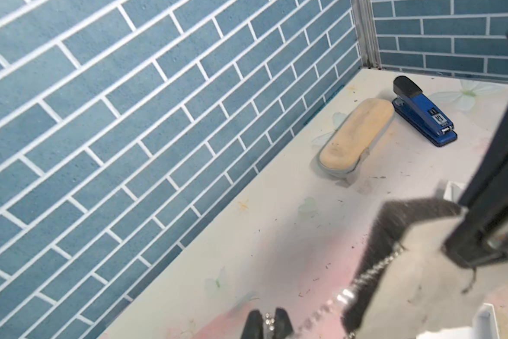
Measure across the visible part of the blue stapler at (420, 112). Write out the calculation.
Actual size ≈ 14.8 cm
Edge pixels: (393, 85), (450, 142)
Apparent size = √((450 - 393)² + (142 - 85)²) = 81 px
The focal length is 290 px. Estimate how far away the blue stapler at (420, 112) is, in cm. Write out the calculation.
Depth = focal length · actual size / apparent size = 290 · 14.8 / 81 = 53.0 cm
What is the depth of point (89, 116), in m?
0.435
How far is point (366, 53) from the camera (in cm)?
77.4
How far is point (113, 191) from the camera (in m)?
0.483
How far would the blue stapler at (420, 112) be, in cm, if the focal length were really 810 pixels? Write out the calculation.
Depth = focal length · actual size / apparent size = 810 · 14.8 / 81 = 148.0 cm
